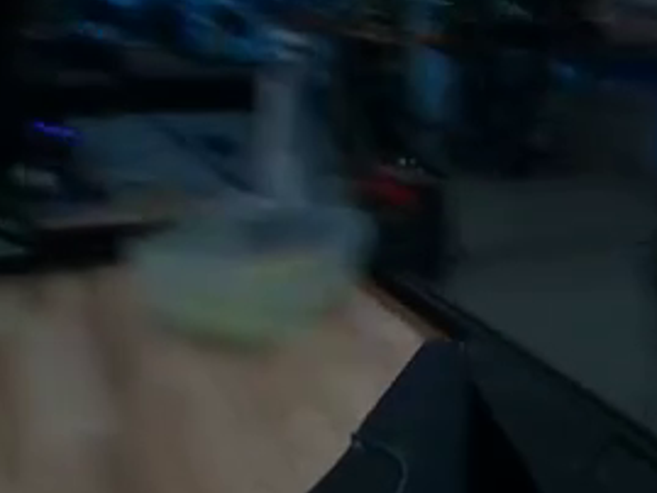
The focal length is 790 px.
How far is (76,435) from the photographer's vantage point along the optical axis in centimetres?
46.7

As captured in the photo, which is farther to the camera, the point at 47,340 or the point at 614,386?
the point at 614,386

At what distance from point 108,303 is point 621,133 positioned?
12.872 feet

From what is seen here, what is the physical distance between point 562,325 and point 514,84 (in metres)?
1.902

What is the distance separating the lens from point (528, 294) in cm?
298.2

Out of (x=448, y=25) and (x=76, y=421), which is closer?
(x=76, y=421)

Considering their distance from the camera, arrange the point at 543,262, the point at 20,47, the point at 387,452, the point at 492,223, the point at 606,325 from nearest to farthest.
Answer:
the point at 387,452
the point at 20,47
the point at 606,325
the point at 543,262
the point at 492,223

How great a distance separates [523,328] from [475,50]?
2.001 meters

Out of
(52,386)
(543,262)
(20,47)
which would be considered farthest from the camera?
(543,262)

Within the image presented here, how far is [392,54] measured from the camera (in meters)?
4.145

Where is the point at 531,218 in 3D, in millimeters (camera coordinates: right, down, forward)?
(1028, -140, 3928)

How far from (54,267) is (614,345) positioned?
84.93 inches

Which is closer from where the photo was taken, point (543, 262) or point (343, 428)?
point (343, 428)

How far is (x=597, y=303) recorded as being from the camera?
287.2cm

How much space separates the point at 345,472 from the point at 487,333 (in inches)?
20.44

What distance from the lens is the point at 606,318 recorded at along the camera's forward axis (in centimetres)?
274.5

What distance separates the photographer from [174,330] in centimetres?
61.1

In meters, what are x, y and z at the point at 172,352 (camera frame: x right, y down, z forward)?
(-0.110, 0.076, 0.575)

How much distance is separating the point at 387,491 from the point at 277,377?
0.481 m

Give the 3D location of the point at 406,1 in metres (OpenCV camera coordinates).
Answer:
(0.414, -1.276, 4.085)

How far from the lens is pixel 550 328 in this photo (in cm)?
265.4

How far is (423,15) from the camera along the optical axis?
410.6 cm

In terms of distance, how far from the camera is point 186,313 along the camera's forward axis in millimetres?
593
